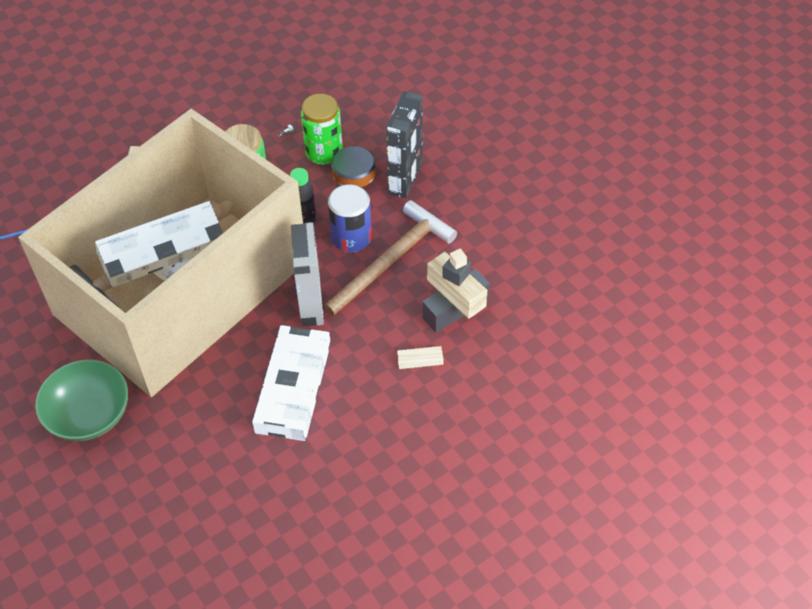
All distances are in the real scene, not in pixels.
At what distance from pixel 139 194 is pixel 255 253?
0.819 ft

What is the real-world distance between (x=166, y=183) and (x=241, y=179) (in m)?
0.141

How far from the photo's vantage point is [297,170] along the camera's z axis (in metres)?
2.104

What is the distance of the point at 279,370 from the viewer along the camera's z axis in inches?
77.15

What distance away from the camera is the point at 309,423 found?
6.357ft

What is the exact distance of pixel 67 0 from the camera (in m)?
2.558

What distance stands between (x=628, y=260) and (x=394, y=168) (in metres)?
0.460

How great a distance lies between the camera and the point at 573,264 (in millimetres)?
2130

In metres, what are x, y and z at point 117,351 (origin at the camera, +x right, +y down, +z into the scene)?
(-0.476, 0.077, 1.933)

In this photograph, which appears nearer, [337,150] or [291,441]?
[291,441]

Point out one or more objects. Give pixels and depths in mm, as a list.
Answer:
- block [460,295]: 1973 mm

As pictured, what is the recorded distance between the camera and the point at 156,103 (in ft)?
7.789

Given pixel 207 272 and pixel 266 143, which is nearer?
pixel 207 272

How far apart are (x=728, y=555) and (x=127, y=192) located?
1159 mm

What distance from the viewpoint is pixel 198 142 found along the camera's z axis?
2.096 meters

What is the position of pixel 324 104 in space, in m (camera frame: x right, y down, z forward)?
(-0.152, -0.374, 2.190)

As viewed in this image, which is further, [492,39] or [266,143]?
[492,39]

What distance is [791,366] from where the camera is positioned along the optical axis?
200.0 centimetres
